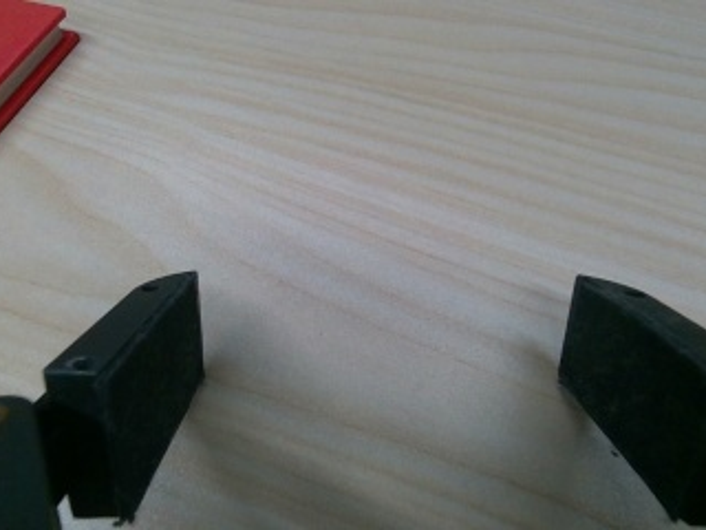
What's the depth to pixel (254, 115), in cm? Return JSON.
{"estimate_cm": 13.9}
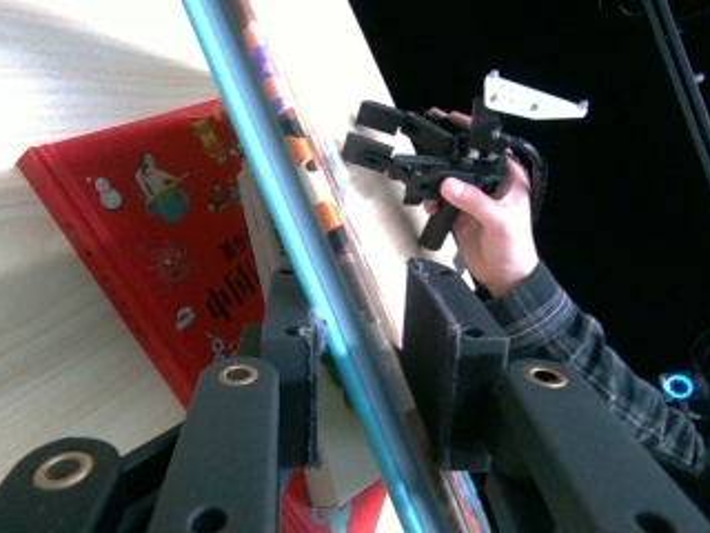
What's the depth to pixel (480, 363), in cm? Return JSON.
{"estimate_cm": 7.7}
